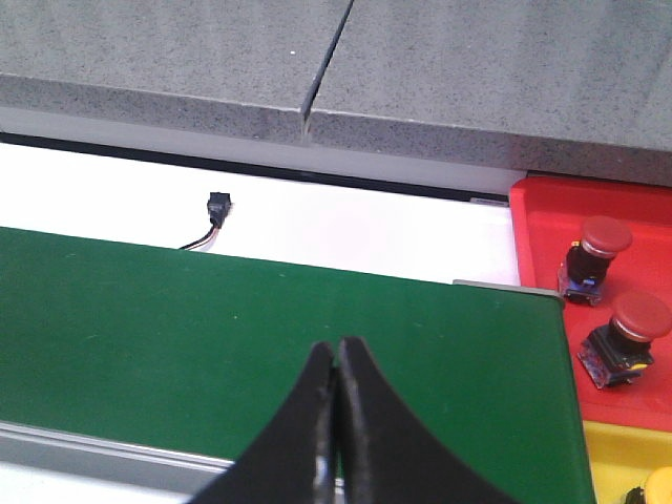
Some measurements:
The gap from the gripper tips to the yellow tray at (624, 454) is around thirty-three centimetres.
The sideways correction needed to align the end effector with the yellow button at (662, 477) is twenty-one centimetres to the right.
Measured in the wrist cam image, the yellow button at (662, 477)'s vertical distance from the end effector's aim line is nineteen centimetres down.
The remaining forward travel before the fingers are even with the yellow button at (662, 477) is seventeen centimetres.
